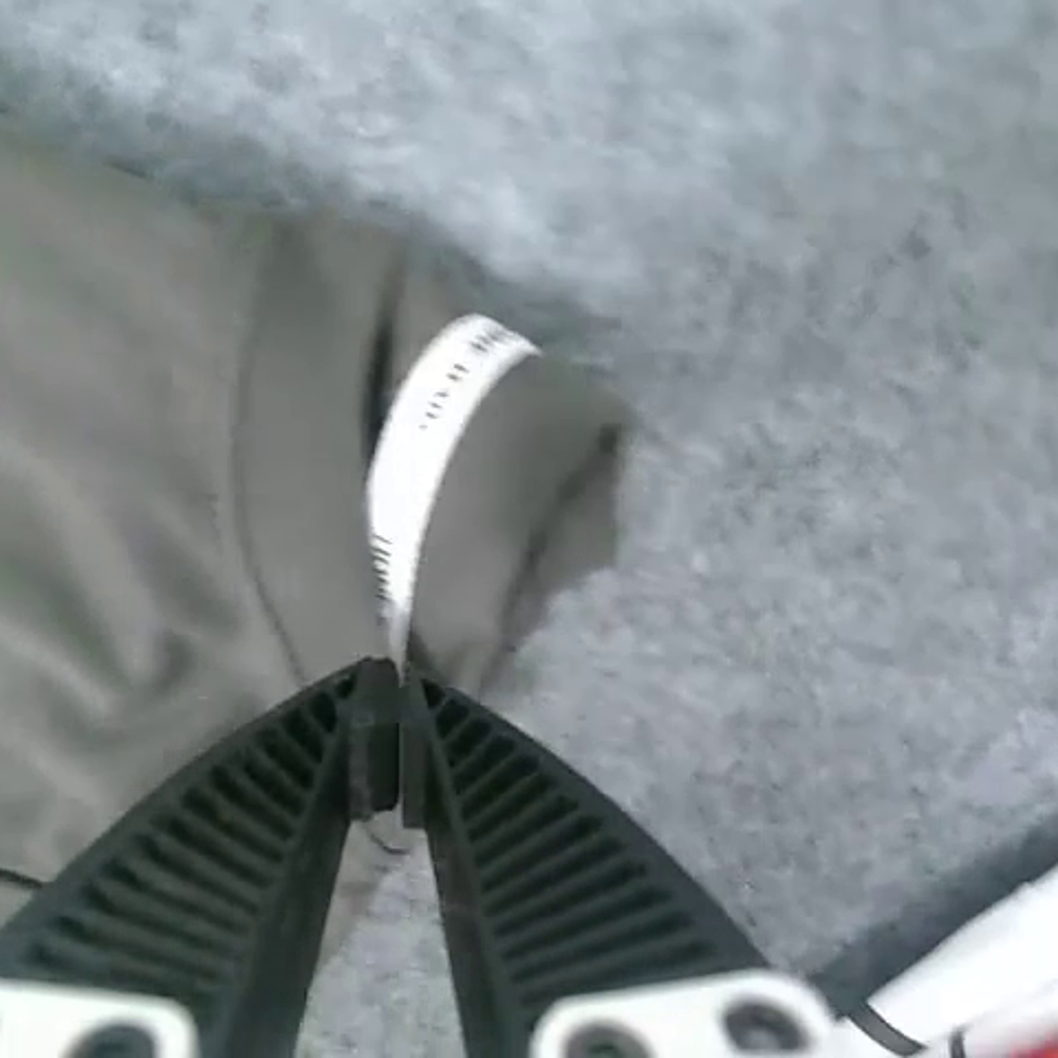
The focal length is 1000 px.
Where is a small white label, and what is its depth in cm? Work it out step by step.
Position in the image: (472, 353)
Opposite edges: (376, 585), (489, 321)
Apparent span = √((489 − 376)² + (585 − 321)²) = 287 px
True span ≈ 4.8 cm
Distance = focal length × true span ÷ apparent span = 1000 × 4.8 ÷ 287 = 16.7 cm
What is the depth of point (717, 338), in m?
0.169
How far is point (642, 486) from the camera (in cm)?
17.8
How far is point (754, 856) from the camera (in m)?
0.203
